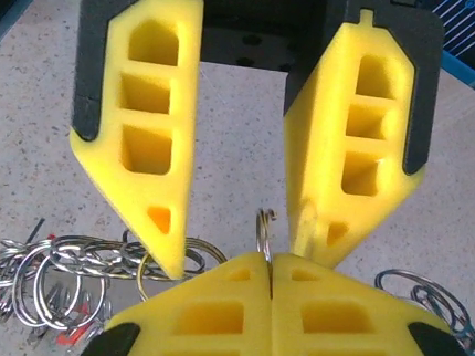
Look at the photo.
Where does the keys at x=76, y=328 sit laterally compared with the fingertips? Round it.
Answer:
Left 12 cm
Distance of the keys at x=76, y=328 from the lens? Round it.
Answer:
Approximately 27 cm
